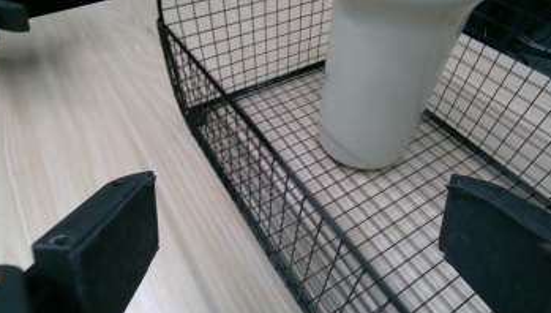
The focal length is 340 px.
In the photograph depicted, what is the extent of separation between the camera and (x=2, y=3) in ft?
0.93

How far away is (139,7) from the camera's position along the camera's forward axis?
483 mm

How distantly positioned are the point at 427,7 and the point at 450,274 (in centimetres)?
17.0

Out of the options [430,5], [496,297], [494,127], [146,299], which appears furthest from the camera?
[494,127]

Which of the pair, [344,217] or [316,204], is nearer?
[316,204]

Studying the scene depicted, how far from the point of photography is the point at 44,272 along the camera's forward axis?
0.194ft

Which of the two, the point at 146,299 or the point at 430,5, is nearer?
the point at 430,5

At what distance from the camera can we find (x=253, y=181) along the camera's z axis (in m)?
0.28

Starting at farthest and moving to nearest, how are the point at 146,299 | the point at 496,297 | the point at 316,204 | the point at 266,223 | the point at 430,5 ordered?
the point at 266,223
the point at 146,299
the point at 430,5
the point at 316,204
the point at 496,297

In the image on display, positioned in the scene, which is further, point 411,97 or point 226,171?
point 226,171

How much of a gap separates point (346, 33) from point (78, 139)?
9.93 inches

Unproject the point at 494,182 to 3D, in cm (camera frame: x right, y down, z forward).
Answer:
(18.1, 2.2, 28.6)

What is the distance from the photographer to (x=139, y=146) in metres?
0.31

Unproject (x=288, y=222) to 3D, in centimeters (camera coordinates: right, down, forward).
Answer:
(0.9, 4.9, 25.8)

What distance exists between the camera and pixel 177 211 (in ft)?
0.86

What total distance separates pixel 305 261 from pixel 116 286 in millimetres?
181

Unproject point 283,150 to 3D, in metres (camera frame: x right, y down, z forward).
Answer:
(0.007, -0.005, 0.304)

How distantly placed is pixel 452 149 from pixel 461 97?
0.271 feet

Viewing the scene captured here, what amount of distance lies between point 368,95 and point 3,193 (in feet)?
0.95

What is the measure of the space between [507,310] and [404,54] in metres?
0.16

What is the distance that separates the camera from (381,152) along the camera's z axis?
269 mm

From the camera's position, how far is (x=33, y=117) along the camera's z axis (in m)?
0.33

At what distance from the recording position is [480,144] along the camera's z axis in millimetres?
311
